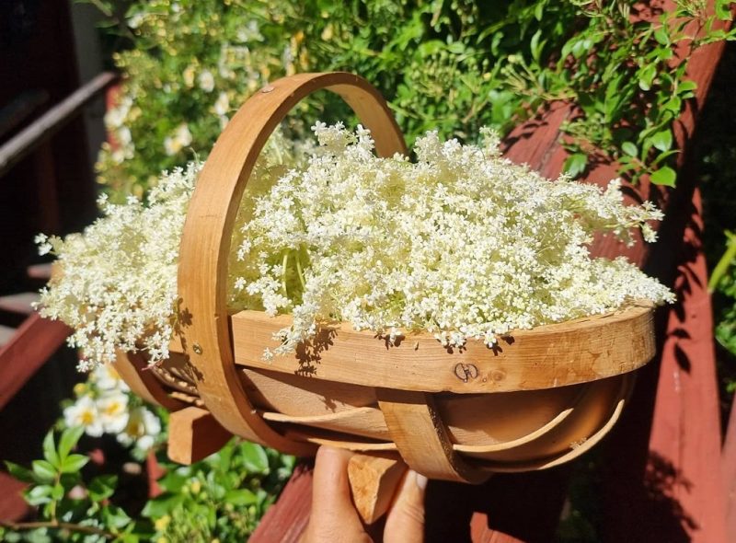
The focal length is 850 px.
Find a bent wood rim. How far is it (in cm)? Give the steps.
Pixel: (458, 364)
Opposite edges: (237, 357), (653, 353)
Apparent span = sqrt((653 - 237)^2 + (357 - 353)^2) = 416 px
Physical span ≈ 21.7 cm
Distance = focal length * physical span / apparent span = 850 * 21.7 / 416 = 44.3 cm
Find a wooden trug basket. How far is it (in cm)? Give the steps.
Pixel: (367, 371)
Opposite edges: (179, 279), (606, 430)
Apparent span = sqrt((606 - 179)^2 + (430 - 279)^2) = 453 px
Physical span ≈ 25.2 cm
Distance = focal length * physical span / apparent span = 850 * 25.2 / 453 = 47.3 cm
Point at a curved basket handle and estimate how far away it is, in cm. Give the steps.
Pixel: (220, 229)
Opposite edges: (203, 400), (300, 75)
Apparent span = sqrt((300 - 203)^2 + (400 - 75)^2) = 339 px
Physical span ≈ 19.1 cm
Distance = focal length * physical span / apparent span = 850 * 19.1 / 339 = 47.9 cm
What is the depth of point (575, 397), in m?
0.469
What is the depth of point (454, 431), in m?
0.477
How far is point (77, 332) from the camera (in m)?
0.527
